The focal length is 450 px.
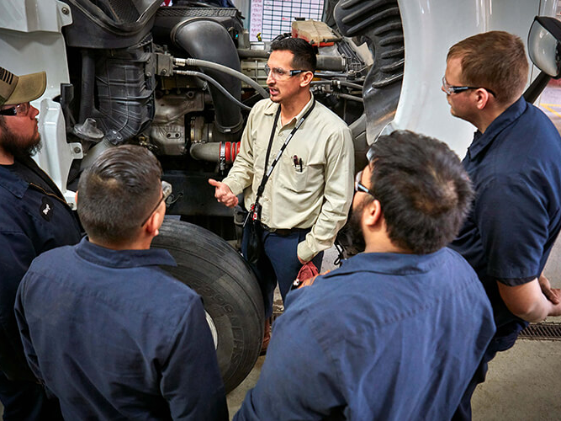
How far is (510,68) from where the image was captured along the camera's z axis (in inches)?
54.9

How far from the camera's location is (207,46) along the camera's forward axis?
2.58 metres

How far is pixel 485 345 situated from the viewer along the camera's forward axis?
1109 millimetres

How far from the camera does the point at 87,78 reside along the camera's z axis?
2.18 metres

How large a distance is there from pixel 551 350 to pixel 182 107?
2725mm

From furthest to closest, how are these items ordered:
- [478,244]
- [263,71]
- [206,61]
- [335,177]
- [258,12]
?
[258,12] → [263,71] → [206,61] → [335,177] → [478,244]

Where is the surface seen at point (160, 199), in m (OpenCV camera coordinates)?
(-0.30, -0.03, 1.11)

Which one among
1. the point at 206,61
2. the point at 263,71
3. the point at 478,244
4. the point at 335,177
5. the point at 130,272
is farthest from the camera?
the point at 263,71

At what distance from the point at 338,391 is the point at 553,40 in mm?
1420

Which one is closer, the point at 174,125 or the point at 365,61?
the point at 174,125

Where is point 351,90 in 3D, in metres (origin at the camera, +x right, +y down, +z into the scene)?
(0.46, -0.79, 2.99)

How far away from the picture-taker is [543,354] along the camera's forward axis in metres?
2.80

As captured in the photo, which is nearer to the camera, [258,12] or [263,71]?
[263,71]

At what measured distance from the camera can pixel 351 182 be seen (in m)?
2.00

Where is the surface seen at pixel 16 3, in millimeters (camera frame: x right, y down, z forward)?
(-1052, -823, 1768)

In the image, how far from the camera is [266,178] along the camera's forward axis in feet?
7.01

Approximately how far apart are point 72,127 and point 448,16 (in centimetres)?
174

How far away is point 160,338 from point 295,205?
1.18 meters

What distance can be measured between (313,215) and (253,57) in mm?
1593

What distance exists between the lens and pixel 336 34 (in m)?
3.60

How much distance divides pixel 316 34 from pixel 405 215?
2.64 meters

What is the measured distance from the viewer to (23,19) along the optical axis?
5.91 feet
